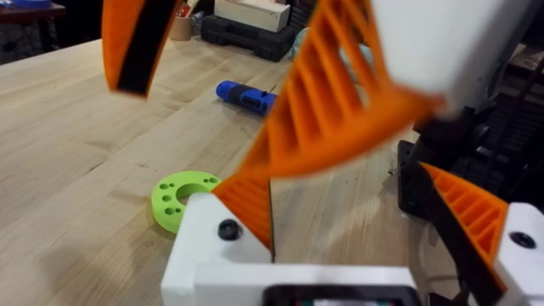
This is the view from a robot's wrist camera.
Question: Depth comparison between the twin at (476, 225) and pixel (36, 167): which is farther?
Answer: That would be pixel (36, 167).

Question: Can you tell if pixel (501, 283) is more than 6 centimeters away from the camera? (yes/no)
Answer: Yes.

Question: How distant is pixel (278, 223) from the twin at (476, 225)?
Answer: I get 28 centimeters.

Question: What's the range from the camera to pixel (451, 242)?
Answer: Its depth is about 11 centimeters.

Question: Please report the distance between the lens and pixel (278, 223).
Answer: Maybe 37 centimeters.

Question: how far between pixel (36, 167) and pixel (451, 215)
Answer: Around 43 centimeters.

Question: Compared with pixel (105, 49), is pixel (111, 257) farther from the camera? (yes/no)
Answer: Yes.

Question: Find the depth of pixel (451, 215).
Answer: That's 11 centimeters.

